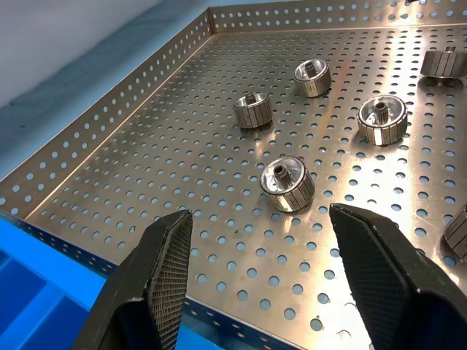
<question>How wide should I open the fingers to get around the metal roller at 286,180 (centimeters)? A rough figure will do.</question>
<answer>4 centimeters, roughly.</answer>
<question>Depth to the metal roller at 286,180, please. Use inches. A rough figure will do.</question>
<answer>Roughly 9 inches.</answer>
